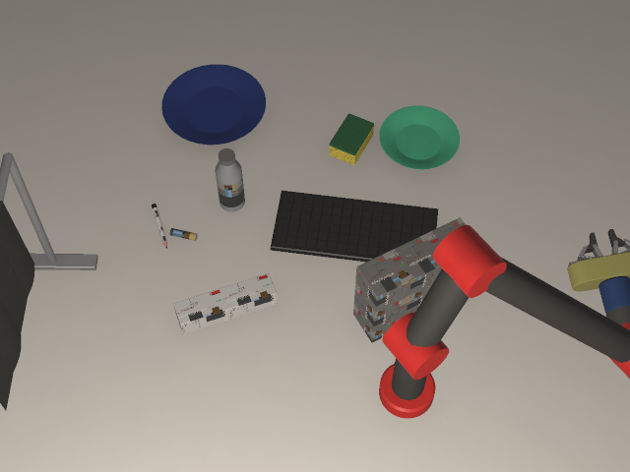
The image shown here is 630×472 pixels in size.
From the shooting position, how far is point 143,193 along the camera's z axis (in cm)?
192.6

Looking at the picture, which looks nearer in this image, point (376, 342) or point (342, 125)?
point (376, 342)

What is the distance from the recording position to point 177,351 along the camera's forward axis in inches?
68.76

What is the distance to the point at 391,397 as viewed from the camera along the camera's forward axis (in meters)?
1.663

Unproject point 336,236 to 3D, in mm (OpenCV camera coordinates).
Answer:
(39, 1, 1854)

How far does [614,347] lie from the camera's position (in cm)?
158.7

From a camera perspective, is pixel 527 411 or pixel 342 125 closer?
pixel 527 411

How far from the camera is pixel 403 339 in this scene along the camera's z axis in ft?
4.992

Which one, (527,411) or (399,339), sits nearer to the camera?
(399,339)

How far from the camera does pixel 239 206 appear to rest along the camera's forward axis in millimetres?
1899

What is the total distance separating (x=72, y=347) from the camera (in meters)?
1.750

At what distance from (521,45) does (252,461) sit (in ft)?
3.500

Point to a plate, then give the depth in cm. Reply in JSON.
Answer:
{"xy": [419, 137], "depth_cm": 199.4}

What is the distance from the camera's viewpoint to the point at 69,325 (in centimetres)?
177.3

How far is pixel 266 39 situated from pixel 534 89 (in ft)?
1.884

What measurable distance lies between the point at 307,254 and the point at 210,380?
0.301 meters

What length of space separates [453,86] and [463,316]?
0.537 m

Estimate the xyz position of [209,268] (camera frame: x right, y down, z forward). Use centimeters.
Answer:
(-19.4, 6.1, 183.6)
